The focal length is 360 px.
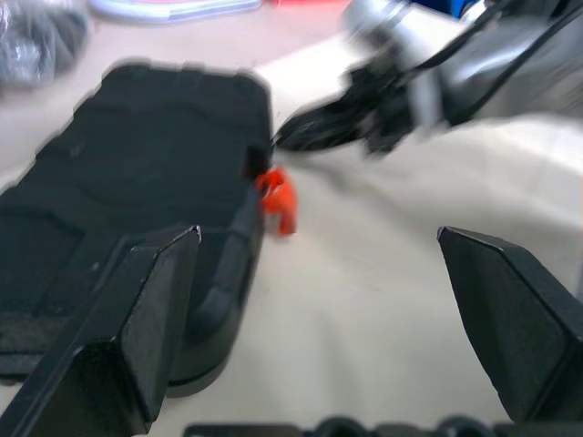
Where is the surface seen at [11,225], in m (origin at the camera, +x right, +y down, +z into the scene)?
(-0.133, 0.001, 0.167)

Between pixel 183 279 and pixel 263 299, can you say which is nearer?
pixel 183 279

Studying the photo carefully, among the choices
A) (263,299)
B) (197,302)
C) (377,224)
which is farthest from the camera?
(377,224)

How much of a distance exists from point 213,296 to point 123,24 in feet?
1.52

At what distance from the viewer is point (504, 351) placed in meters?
0.07

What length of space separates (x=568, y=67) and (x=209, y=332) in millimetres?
240

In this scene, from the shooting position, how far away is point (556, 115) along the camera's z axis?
228 mm

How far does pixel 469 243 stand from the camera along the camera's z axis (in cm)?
8.7

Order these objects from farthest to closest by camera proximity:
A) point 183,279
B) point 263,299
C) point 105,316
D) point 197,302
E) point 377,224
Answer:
point 377,224 > point 263,299 > point 197,302 > point 183,279 > point 105,316

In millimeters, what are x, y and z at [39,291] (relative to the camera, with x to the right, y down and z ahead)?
(-104, 29, 146)

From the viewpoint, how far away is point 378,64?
0.807ft

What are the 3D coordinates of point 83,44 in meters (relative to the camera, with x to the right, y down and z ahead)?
(-0.228, -0.195, 0.386)

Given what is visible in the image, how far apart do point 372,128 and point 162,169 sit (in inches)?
5.88

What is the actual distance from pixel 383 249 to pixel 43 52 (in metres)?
0.34

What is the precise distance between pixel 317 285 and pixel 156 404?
0.16 meters

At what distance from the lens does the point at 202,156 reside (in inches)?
8.49

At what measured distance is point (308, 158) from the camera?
30.3 centimetres

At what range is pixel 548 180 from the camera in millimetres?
336

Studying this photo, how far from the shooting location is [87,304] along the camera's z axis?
0.205ft

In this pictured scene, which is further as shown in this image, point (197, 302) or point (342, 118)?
point (342, 118)

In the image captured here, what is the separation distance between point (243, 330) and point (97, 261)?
0.273 feet

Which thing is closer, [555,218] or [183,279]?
[183,279]

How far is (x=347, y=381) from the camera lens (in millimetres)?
186
